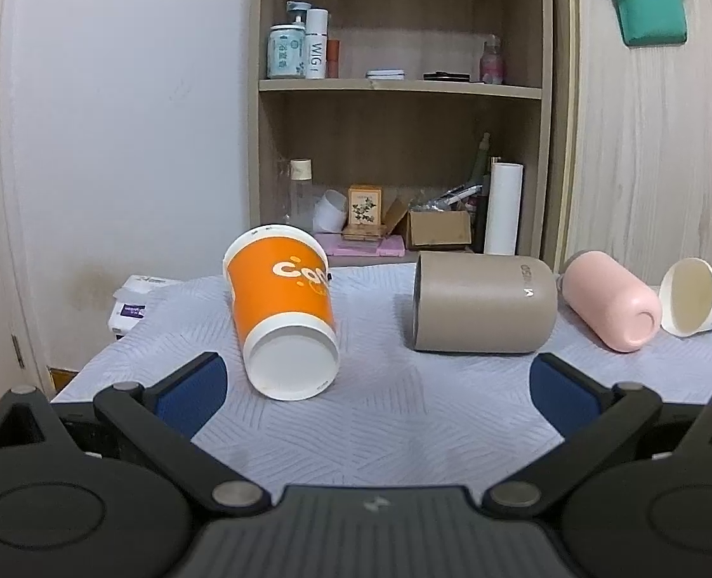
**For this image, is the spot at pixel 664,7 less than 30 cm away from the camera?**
No

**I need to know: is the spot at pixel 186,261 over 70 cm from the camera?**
Yes

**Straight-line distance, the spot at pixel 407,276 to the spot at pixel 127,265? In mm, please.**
1018 mm

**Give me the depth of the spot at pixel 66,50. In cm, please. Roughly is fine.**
100 cm

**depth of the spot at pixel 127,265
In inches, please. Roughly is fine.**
48 in

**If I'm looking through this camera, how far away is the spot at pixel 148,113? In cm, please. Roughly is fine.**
107 cm

